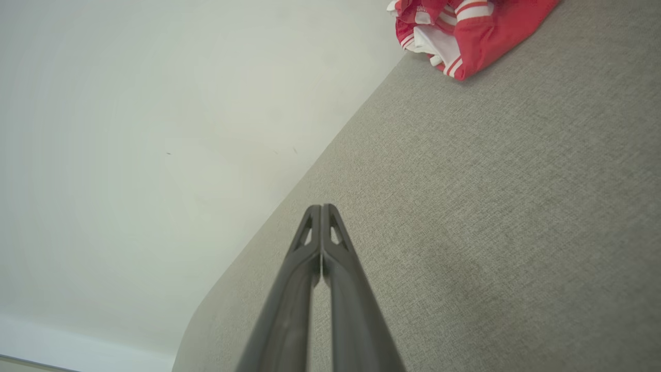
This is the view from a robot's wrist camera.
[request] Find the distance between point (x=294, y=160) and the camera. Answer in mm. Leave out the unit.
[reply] 644
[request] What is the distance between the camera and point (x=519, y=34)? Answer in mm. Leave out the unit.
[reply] 205
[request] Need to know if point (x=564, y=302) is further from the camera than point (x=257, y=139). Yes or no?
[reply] no
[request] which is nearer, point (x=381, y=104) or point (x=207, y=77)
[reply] point (x=381, y=104)
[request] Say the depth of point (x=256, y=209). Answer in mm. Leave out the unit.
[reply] 706
